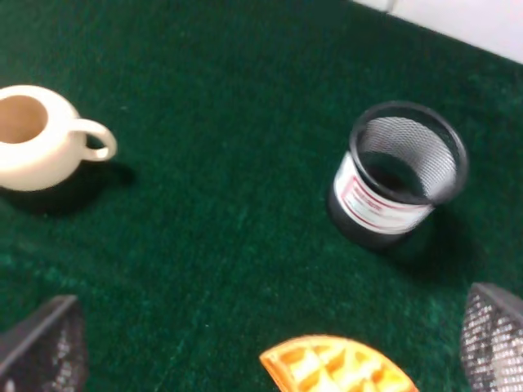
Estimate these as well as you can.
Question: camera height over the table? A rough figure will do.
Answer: It's 395 mm up.

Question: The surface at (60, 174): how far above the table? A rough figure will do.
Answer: It's 25 mm up.

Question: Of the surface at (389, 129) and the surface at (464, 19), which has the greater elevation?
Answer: It's the surface at (389, 129).

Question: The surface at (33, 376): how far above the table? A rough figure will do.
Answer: It's 297 mm up.

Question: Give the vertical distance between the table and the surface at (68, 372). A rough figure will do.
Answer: Its height is 284 mm.

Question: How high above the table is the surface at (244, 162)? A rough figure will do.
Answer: Its height is 0 mm.

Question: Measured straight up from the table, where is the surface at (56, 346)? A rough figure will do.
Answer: It's 291 mm up.

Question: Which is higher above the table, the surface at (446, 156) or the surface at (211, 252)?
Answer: The surface at (446, 156) is higher.

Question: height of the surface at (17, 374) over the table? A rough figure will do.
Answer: Its height is 302 mm.

